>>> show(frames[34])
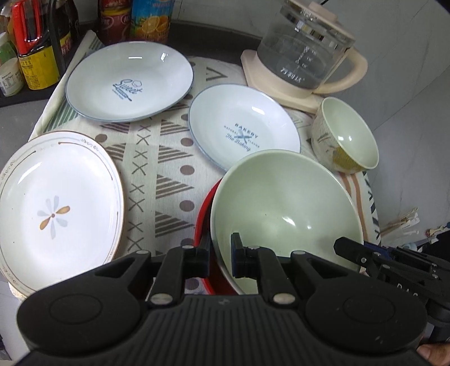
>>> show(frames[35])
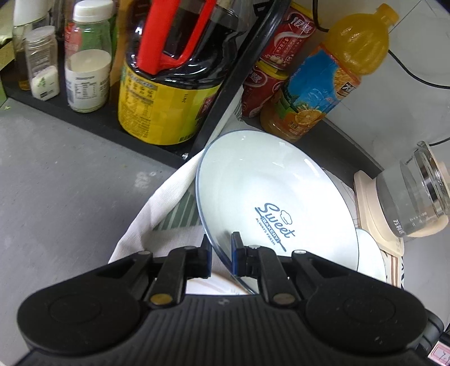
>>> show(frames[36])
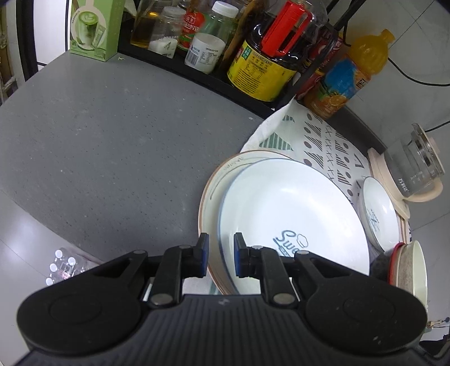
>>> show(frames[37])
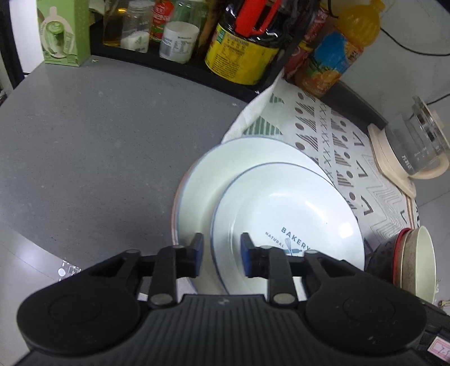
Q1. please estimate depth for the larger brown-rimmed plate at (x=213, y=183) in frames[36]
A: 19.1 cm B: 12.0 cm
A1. A

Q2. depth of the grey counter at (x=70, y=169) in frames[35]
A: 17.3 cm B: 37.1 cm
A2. A

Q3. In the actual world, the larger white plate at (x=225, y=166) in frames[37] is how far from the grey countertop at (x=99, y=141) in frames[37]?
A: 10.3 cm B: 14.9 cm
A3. B

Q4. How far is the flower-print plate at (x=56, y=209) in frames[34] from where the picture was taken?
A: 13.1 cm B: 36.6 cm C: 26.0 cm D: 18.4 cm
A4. D

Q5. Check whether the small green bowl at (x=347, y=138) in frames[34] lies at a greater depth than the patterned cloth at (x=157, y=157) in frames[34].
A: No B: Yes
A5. B

